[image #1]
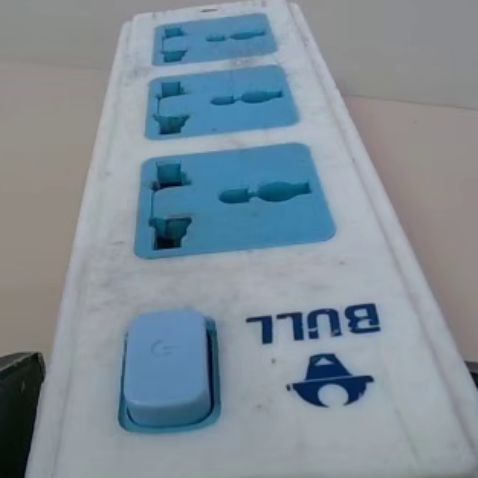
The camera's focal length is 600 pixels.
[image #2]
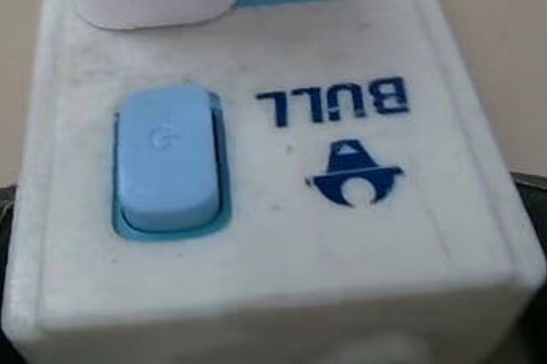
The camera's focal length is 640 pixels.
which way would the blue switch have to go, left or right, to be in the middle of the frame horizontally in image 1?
Right
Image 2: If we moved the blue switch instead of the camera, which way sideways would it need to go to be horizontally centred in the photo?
Right
